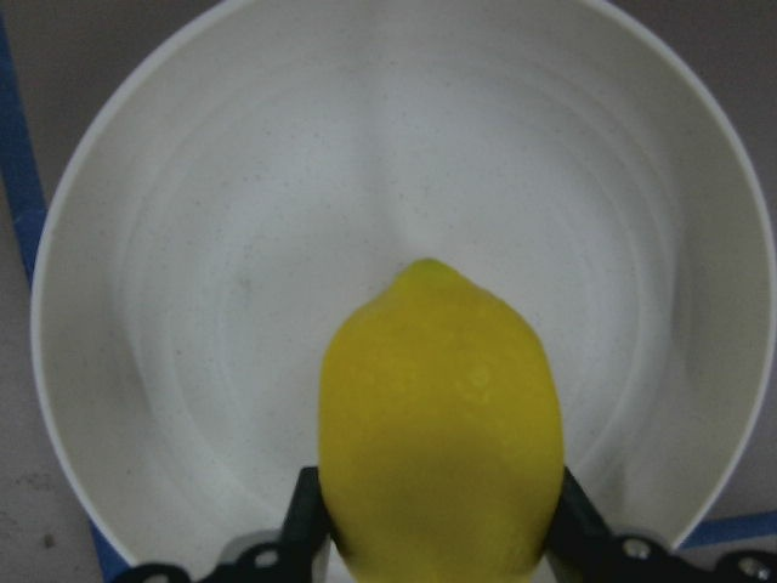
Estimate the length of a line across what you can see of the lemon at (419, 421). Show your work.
Actual size ≈ 5.7 cm
Edge pixels: (319, 421), (560, 421)
Size in the image = 560 − 319 = 241 px
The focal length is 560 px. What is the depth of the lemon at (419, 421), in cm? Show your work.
Distance from the camera = focal length × actual size / size in the image = 560 × 5.7 / 241 = 13.2 cm
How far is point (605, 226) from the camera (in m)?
0.167
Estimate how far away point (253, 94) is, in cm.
14.6
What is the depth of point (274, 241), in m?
0.162
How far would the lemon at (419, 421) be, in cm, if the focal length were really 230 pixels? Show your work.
Distance from the camera = focal length × actual size / size in the image = 230 × 5.7 / 241 = 5.4 cm
